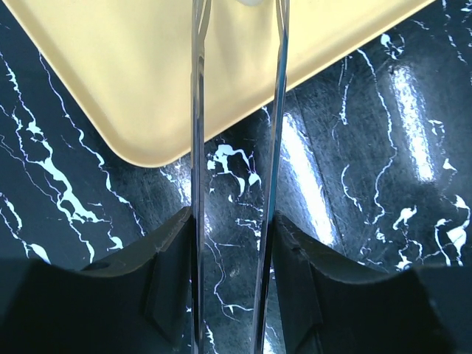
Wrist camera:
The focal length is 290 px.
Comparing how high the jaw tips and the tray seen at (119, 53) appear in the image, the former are lower.
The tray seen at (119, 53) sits 14.0cm from the gripper's fingertips.
